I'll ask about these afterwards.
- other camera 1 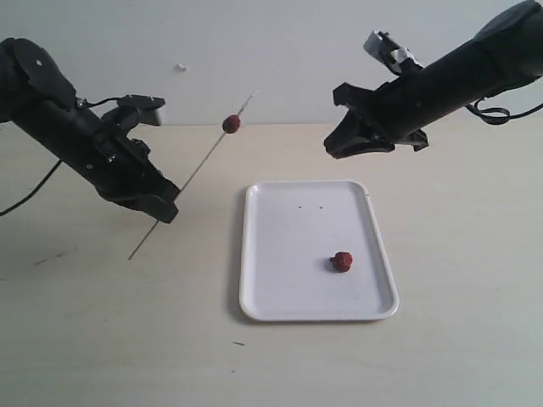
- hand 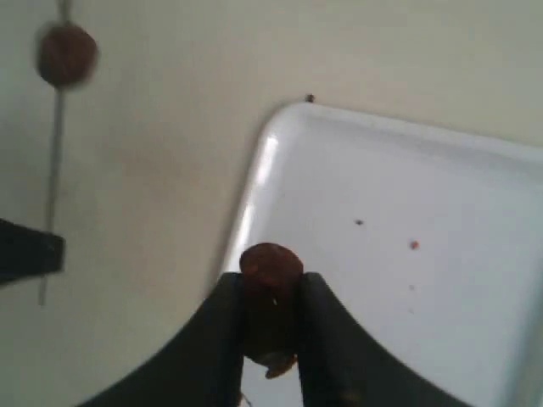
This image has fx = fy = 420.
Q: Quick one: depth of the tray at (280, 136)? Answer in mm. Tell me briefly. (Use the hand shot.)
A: Roughly 286 millimeters from the viewpoint.
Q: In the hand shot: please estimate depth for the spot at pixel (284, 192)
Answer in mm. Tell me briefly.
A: I'd say 282 millimeters.
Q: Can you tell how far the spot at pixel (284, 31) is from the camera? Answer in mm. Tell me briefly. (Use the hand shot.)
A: The depth is 303 millimeters.
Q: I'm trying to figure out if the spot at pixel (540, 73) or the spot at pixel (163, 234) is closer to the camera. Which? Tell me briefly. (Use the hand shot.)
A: The spot at pixel (540, 73) is the nearer one.
